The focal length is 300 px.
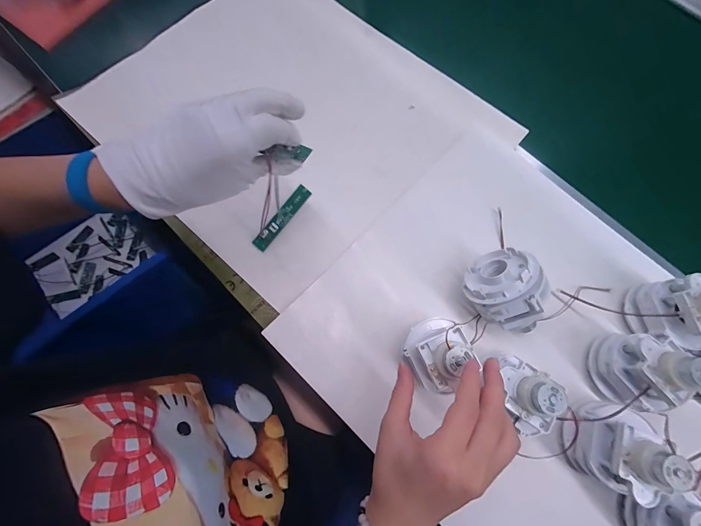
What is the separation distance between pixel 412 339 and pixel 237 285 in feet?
0.657

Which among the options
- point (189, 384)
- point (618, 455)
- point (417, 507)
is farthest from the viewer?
point (189, 384)

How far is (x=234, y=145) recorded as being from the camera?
217 mm

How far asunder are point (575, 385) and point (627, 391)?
40 mm

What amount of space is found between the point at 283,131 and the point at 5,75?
0.955 metres

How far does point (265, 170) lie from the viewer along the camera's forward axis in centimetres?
26.0

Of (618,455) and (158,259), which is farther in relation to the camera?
(158,259)

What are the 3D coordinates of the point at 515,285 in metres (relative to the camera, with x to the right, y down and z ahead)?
(0.148, 0.020, 0.267)

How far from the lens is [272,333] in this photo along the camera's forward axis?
31.8 cm

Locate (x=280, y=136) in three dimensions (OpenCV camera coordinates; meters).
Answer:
(-0.053, -0.096, 0.228)

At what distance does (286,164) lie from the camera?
10.54 inches

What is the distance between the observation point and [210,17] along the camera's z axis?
1.497ft

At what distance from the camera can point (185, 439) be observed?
267 mm

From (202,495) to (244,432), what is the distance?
11.1 centimetres

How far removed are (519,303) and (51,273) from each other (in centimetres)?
108.7

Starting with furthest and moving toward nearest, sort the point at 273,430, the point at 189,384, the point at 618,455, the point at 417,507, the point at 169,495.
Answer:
the point at 273,430 > the point at 189,384 > the point at 618,455 > the point at 169,495 > the point at 417,507

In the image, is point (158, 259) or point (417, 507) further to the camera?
point (158, 259)

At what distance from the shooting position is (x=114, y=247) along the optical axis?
823 millimetres

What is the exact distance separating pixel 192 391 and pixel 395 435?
8.78 inches

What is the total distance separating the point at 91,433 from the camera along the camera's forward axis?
202 millimetres

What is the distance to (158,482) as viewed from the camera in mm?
216

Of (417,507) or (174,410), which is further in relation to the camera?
(174,410)

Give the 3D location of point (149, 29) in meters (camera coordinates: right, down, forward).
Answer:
(-0.280, -0.325, 0.416)
